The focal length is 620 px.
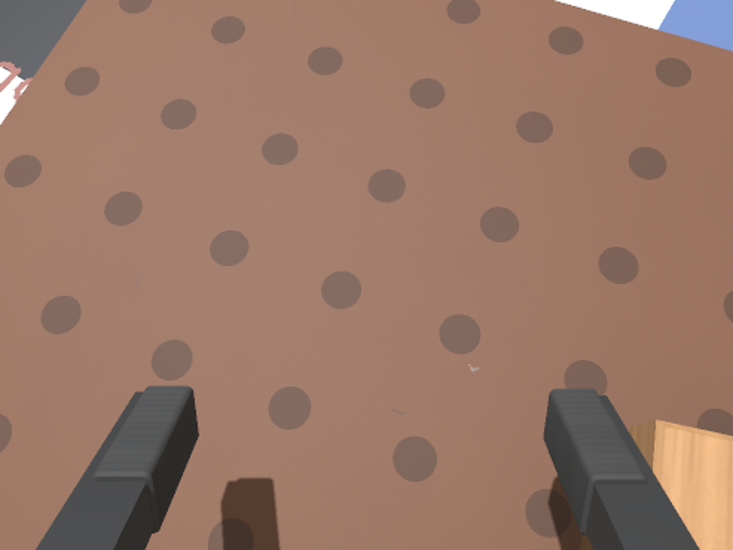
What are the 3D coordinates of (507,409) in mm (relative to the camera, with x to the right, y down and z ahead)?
(35, 33, 151)

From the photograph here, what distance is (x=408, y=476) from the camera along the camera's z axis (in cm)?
14.7

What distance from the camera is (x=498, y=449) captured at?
0.486 feet

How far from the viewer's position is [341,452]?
0.149 m

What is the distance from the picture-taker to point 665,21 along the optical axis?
19.0 centimetres

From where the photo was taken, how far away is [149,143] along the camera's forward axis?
181 mm

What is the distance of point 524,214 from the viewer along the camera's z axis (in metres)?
0.169

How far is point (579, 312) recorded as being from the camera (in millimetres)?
159

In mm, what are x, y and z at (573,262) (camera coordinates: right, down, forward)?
(55, -3, 163)

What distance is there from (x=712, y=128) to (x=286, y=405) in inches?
5.62

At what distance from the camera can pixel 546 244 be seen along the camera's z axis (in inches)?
6.51

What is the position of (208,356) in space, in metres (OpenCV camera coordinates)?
(-0.040, 0.021, 0.159)

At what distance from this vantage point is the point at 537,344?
0.156 metres

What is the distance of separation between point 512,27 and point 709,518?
14.7 centimetres
